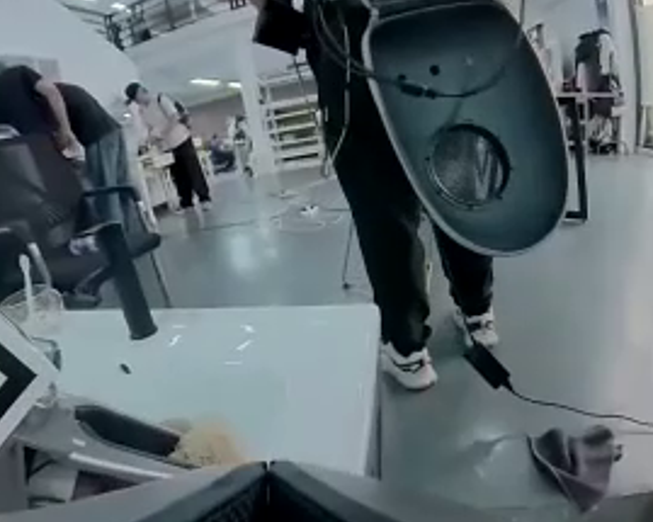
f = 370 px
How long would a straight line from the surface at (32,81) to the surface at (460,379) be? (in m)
They're about 2.79 meters apart.
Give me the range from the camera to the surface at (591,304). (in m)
Looks like 1.37 meters.
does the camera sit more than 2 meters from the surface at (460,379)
no
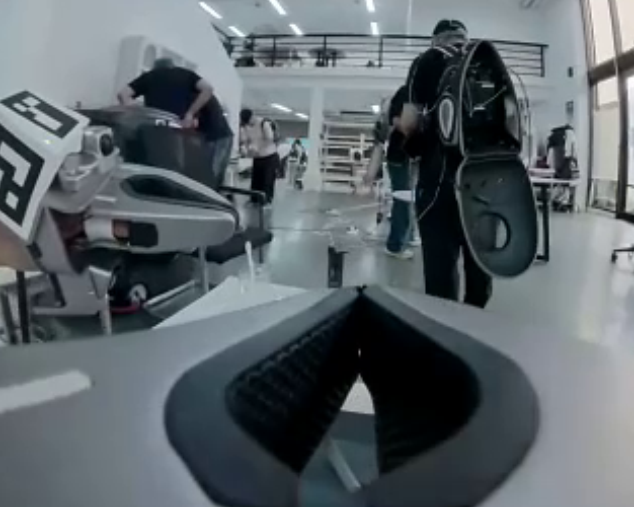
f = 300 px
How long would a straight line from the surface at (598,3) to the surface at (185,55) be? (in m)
They're about 7.35 meters apart.
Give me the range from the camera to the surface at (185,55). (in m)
Looks like 3.24 meters.
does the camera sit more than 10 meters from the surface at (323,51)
no
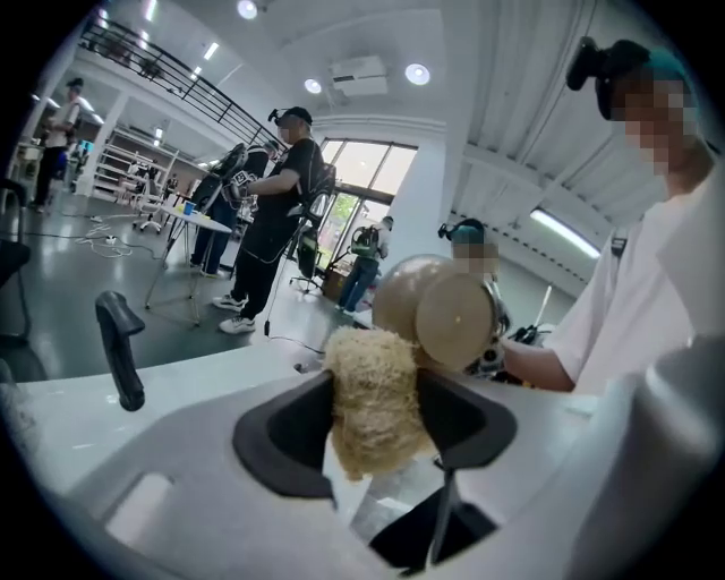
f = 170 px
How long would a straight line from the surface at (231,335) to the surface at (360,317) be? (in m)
They're about 0.98 meters apart.
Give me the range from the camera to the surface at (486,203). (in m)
Looks like 2.55 meters.
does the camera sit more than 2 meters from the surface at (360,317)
no
